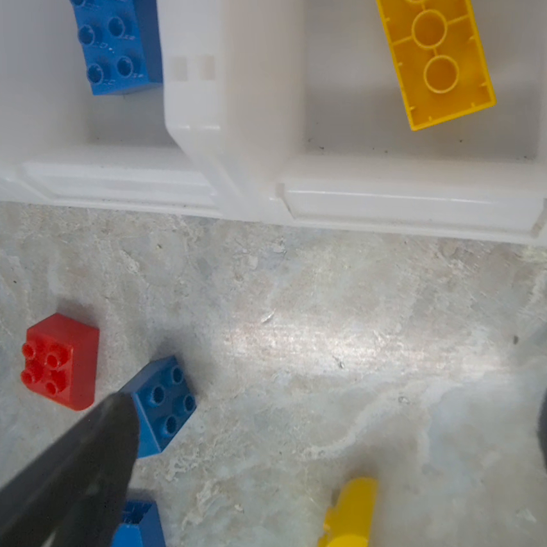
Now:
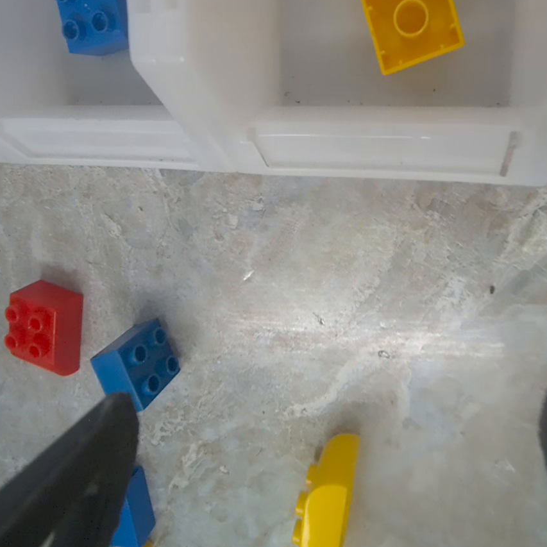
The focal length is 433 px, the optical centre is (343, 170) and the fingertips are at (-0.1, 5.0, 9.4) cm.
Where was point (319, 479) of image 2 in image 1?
[339, 526]
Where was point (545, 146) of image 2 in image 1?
out of view
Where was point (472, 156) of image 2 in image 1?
[503, 217]
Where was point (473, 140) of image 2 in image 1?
[505, 203]
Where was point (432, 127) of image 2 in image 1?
[464, 190]
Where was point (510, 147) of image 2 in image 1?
[544, 213]
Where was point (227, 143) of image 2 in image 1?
[254, 197]
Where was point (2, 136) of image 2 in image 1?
[25, 180]
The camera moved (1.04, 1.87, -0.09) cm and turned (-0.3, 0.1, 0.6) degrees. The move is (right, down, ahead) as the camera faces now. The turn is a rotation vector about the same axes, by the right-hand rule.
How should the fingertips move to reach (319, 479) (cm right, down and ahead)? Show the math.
In image 1: (339, 526)
Lens distortion: small
With the camera's turn undone = (339, 526) rotated by (0.3, -0.1, -0.6) degrees = (342, 522)
Disparity in y = 522 - 479 = 43 px
Pixels from centre = 522 - 170 = 352 px
Depth = (focal length × move down - pixels from centre × move ahead) / disparity = (433 × 1.87 - 352 × (-0.09)) / 43 = (809.71 - (-31.68)) / 43 = 841.39 / 43 = 19.6 cm
Right of the camera ≈ -1.0 cm
Down from the camera ≈ 13.1 cm
Offset = (right, down, depth) - fingertips = (-1.0, 13.1, 19.6) - (-0.1, 5.0, 9.4) = (-0.9, 8.1, 10.2) cm
Between the fingers? no
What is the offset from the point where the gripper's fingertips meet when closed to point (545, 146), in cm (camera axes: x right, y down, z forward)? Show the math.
In image 1: out of view, so can't triangulate
Depth by eye ≈ 13.6 cm
Right of the camera = (x - centre x) × depth / focal length = (545 - 343) × 13.6 / 433 = 6.3 cm
Down from the camera = (y - centre y) × depth / focal length = (146 - 170) × 13.6 / 433 = -0.8 cm
Offset = (right, down, depth) - fingertips = (6.3, -0.8, 13.6) - (-0.1, 5.0, 9.4) = (6.4, -5.8, 4.2) cm
Between the fingers? no
